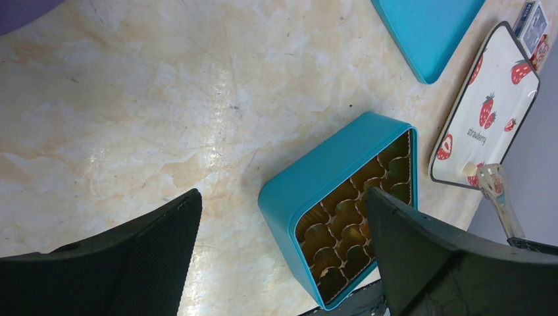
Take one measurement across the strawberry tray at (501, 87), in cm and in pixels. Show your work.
Physical span ~ 27.2 cm
Opposite edges: (454, 184), (520, 46)
Apparent span = sqrt((520 - 454)**2 + (184 - 46)**2) = 153 px
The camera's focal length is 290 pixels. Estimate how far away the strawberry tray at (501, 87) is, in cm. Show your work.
Depth = focal length * physical span / apparent span = 290 * 27.2 / 153 = 51.6 cm
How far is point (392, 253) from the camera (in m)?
0.112
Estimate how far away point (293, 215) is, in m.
0.247
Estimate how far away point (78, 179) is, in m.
0.193
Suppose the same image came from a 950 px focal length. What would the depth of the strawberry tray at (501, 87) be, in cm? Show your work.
Depth = focal length * physical span / apparent span = 950 * 27.2 / 153 = 168.9 cm
